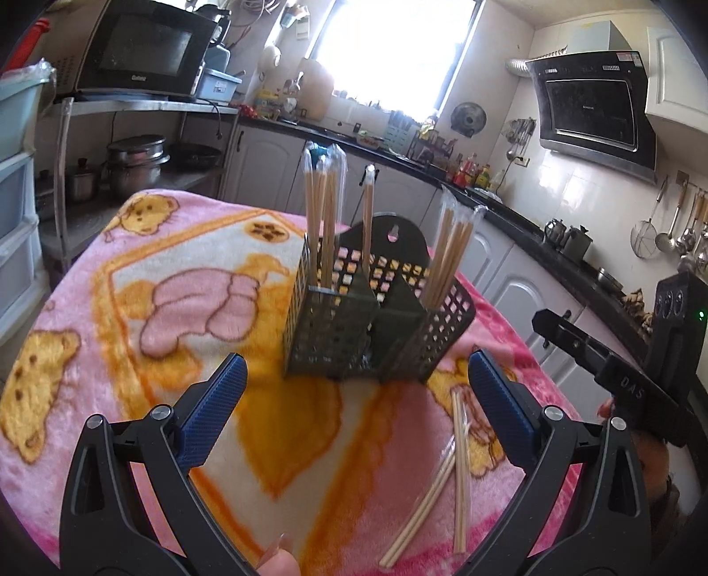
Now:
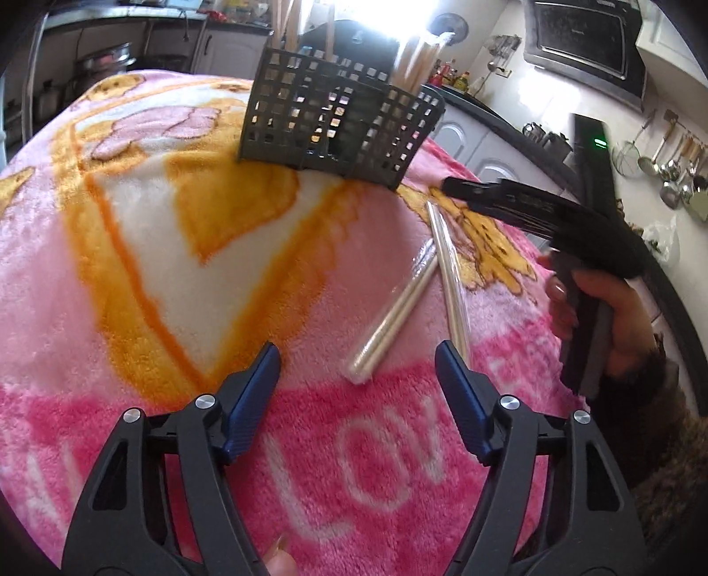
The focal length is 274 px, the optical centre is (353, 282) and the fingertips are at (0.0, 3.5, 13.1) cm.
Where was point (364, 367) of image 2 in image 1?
[389, 561]
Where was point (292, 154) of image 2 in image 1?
[334, 369]
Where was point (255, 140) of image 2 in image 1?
[300, 359]
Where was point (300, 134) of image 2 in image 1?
[341, 355]
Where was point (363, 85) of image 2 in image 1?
[400, 313]
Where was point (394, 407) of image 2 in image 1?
out of view
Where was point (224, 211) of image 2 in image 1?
[282, 444]
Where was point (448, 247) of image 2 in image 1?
[465, 443]
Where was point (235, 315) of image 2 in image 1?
[306, 535]
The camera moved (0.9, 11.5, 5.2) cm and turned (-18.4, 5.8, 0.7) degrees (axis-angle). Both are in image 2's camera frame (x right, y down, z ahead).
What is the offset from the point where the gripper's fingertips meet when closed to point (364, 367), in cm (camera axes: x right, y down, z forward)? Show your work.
Match in image 1: (389, 561)
Lens distortion: too large to triangulate
Depth: about 12.8 cm
Right of the camera = (x - centre x) * depth / focal length = (364 - 353) * 12.8 / 274 = 0.5 cm
Down from the camera = (y - centre y) * depth / focal length = (367 - 282) * 12.8 / 274 = 4.0 cm
Offset = (right, down, depth) - fingertips = (0.5, 4.0, 12.8) - (0.0, 3.5, 13.1) = (0.5, 0.5, -0.3) cm
Would closing now pinch that exact spot? yes
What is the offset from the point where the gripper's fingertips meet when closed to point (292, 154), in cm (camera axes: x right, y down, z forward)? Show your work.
Match in image 1: (334, 369)
Lens distortion: too large to triangulate
Depth: about 22.4 cm
Right of the camera: about -5.5 cm
Down from the camera: about -11.6 cm
Offset = (right, down, depth) - fingertips = (-5.5, -11.6, 22.4) - (0.0, 3.5, 13.1) = (-5.5, -15.1, 9.3) cm
Would closing now pinch that exact spot? no
